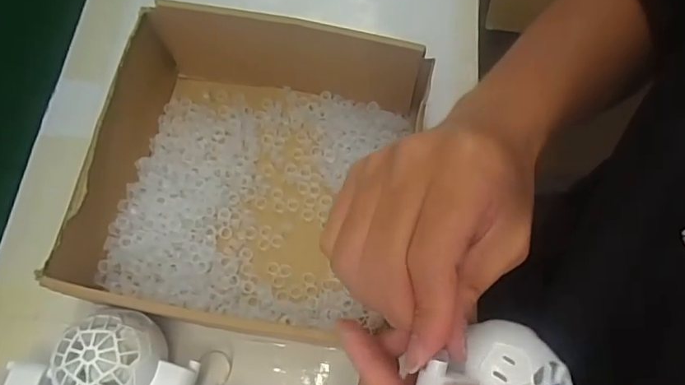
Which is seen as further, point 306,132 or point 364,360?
point 306,132

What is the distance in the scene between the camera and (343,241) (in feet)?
0.714

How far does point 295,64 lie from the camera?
40.1 cm

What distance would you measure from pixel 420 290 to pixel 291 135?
0.236 metres

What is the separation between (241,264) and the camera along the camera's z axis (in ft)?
1.218

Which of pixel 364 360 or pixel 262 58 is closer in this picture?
pixel 364 360

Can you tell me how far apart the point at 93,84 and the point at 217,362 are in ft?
0.829

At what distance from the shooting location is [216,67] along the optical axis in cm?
41.8

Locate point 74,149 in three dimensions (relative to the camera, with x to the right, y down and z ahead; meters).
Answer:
(-0.206, -0.033, 0.415)

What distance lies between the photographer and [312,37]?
373 millimetres

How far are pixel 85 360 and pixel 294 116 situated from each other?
21.9cm

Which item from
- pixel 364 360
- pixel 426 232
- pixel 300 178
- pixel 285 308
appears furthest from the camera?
pixel 300 178

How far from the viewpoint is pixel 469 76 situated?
578mm

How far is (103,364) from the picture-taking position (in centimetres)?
29.7

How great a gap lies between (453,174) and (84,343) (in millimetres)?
233

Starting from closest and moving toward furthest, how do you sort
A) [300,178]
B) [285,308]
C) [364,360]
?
[364,360] → [285,308] → [300,178]

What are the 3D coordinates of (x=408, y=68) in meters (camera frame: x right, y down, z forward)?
(0.047, -0.088, 0.379)

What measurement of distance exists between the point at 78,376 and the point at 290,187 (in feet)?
0.590

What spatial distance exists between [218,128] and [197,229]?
0.082m

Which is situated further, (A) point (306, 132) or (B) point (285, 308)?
(A) point (306, 132)

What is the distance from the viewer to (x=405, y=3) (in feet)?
1.743

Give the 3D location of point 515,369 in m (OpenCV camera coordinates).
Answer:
(0.070, 0.072, 0.212)

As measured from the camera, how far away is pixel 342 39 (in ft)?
1.211
